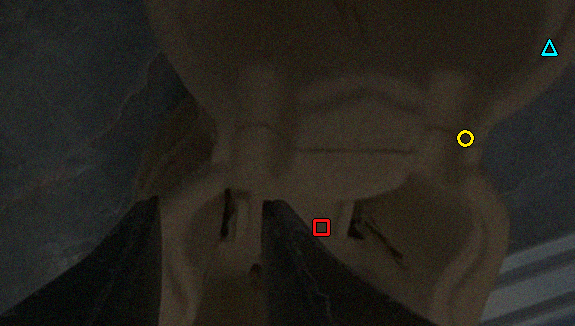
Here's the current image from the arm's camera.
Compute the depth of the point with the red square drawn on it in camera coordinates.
0.24 m.

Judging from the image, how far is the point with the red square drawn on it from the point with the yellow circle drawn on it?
0.07 m.

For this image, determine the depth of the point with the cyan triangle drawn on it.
0.17 m.

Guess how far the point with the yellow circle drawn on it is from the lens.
0.19 m.

